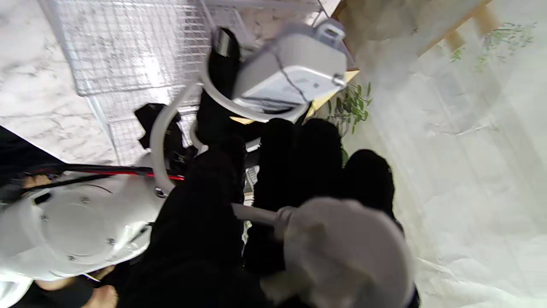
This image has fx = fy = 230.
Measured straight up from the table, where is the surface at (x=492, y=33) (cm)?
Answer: It's 21.1 centimetres up.
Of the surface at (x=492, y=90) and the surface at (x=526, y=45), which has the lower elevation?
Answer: The surface at (x=526, y=45) is lower.
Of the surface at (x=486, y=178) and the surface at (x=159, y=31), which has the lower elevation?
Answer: It's the surface at (x=159, y=31).
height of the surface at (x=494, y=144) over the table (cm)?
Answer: It's 41.4 centimetres up.
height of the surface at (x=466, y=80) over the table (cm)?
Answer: Its height is 26.7 centimetres.
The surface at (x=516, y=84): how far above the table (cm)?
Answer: It's 32.1 centimetres up.
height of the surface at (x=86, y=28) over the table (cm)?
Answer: Its height is 0.0 centimetres.
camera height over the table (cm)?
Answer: The camera is at 34.2 centimetres.
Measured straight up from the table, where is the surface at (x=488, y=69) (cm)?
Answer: It's 27.0 centimetres up.
